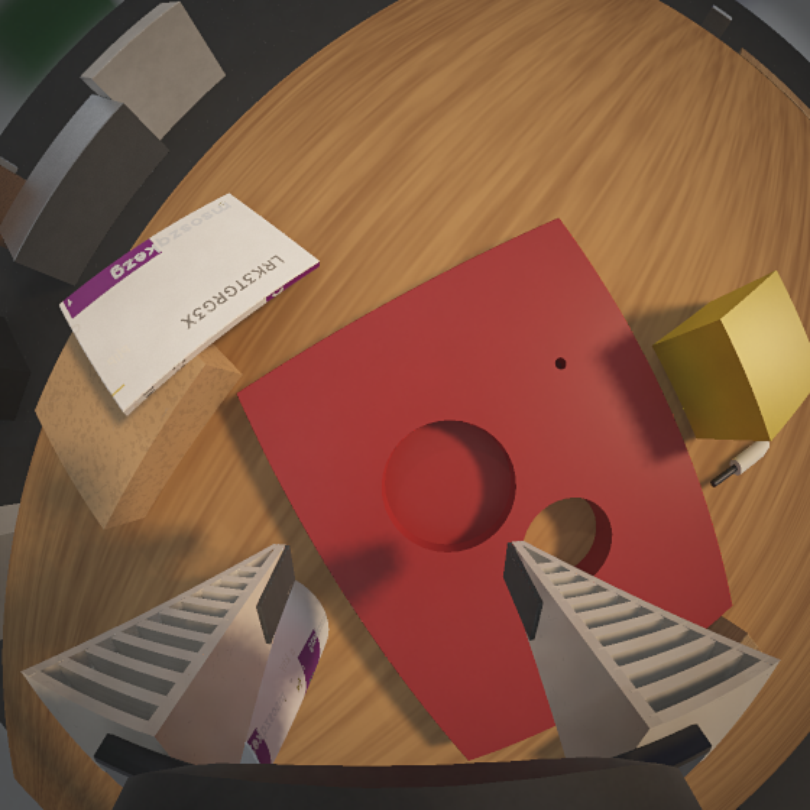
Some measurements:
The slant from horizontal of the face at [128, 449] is 0°.
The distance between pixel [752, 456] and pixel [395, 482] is 0.175 m.
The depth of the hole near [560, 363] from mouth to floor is 0.006 m.
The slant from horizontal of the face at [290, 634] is 88°.
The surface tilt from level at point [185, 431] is 90°.
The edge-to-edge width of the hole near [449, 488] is 0.049 m.
